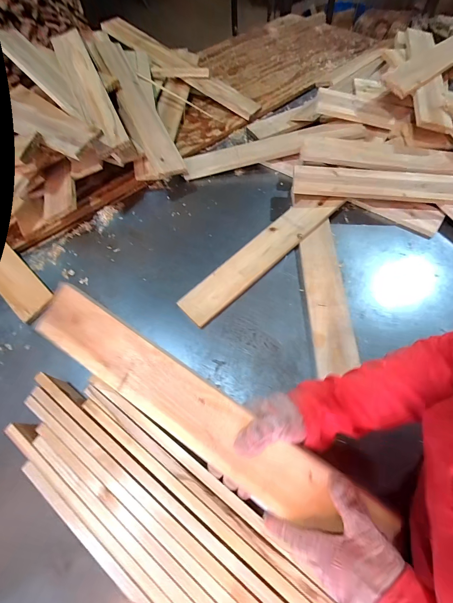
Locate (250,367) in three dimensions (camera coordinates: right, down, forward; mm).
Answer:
(47, 129, 533)

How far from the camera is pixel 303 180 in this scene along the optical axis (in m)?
0.655

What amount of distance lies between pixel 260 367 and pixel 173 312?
0.223 metres

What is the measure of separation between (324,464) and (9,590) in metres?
0.496

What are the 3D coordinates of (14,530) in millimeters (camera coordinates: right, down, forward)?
(-334, 361, 430)

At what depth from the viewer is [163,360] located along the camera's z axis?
346mm

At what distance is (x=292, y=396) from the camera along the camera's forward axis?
33.0 centimetres

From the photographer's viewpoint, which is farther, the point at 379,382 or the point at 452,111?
the point at 452,111

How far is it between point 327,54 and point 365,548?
4.678 feet

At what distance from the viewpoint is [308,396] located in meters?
0.325

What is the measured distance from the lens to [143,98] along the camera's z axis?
0.745m

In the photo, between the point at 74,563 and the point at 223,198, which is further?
the point at 223,198

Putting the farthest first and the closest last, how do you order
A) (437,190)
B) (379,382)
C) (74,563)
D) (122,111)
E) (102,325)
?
(122,111) → (437,190) → (74,563) → (102,325) → (379,382)

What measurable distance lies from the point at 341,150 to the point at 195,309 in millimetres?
546

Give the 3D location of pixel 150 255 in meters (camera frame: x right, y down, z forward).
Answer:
(-0.184, -0.111, 0.662)

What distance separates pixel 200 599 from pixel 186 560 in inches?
1.58

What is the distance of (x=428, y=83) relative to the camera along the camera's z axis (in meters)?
0.678

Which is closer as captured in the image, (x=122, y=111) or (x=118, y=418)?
(x=118, y=418)

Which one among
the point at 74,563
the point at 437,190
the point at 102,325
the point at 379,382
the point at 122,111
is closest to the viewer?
the point at 379,382

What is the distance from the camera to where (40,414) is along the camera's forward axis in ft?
1.419

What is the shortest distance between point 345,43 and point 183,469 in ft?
4.957

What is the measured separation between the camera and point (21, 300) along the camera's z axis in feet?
1.921

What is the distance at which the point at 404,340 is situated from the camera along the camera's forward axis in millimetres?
540
